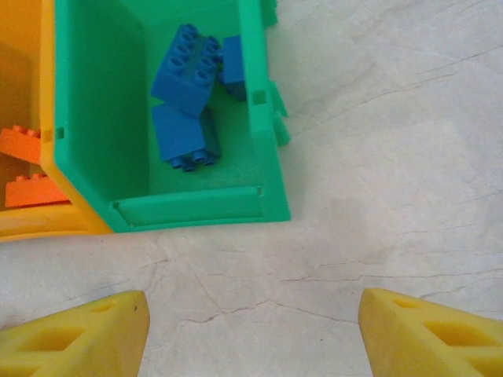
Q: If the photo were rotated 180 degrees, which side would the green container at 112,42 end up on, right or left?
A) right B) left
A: A
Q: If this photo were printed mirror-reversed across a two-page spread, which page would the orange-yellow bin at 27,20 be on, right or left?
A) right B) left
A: A
